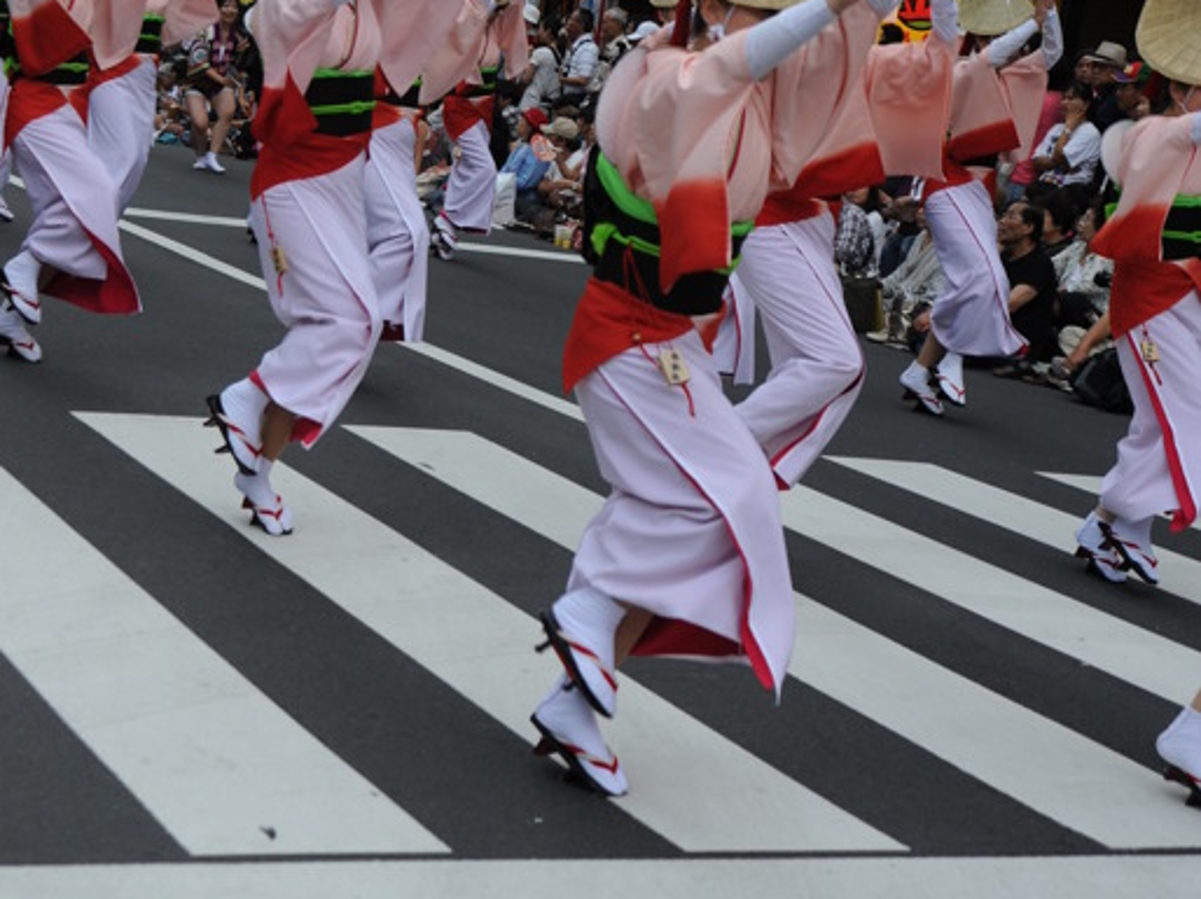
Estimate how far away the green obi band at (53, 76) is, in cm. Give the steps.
Endpoints: (10, 79), (92, 68)
Physical size: about 37.6 cm
Apparent size = sqrt((92 - 10)^2 + (79 - 68)^2) = 83 px
Focal length: about 2220 px
Depth = focal length * physical size / apparent size = 2220 * 37.6 / 83 = 1005.7 cm
